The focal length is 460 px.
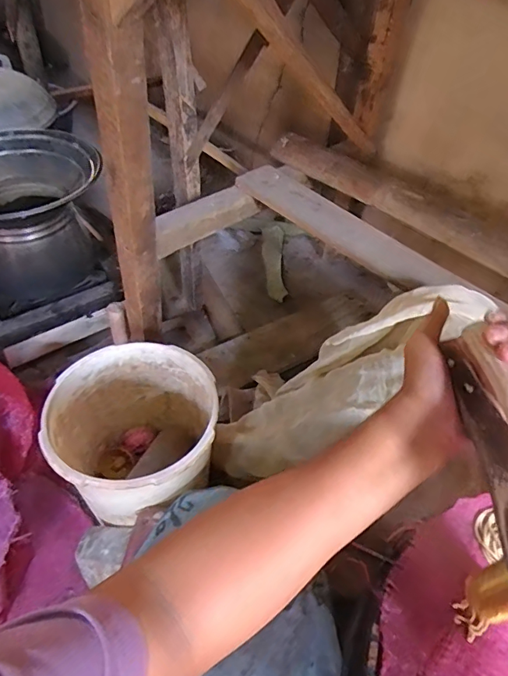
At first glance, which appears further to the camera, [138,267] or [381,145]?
[381,145]

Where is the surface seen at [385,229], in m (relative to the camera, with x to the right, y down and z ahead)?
(0.355, -0.293, 1.233)

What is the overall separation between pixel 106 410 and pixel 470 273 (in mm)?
937

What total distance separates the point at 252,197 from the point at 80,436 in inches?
20.50

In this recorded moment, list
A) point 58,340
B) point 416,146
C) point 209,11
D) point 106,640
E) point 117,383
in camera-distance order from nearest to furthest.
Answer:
point 106,640
point 117,383
point 58,340
point 416,146
point 209,11

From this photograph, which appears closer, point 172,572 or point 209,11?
point 172,572

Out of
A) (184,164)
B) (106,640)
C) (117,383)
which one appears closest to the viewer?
(106,640)

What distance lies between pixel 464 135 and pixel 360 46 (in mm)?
303

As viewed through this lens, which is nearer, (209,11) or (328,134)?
(328,134)

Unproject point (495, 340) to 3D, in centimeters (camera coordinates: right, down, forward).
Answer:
(16.4, 0.2, 31.0)

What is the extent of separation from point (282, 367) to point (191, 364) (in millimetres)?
327

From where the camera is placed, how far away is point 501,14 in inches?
34.47

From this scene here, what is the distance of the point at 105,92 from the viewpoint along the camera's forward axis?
54.5 cm

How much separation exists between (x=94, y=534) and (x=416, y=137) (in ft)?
3.47

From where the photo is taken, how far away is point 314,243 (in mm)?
1385

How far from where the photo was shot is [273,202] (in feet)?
2.72

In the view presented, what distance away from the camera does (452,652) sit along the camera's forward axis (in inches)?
12.61

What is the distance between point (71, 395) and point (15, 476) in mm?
251

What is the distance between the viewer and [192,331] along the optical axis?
1070 mm

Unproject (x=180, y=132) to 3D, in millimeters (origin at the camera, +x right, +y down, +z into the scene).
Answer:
(-132, -372, 826)

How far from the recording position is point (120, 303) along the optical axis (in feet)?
3.15

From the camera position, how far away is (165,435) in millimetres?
814

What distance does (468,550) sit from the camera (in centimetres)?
37.0
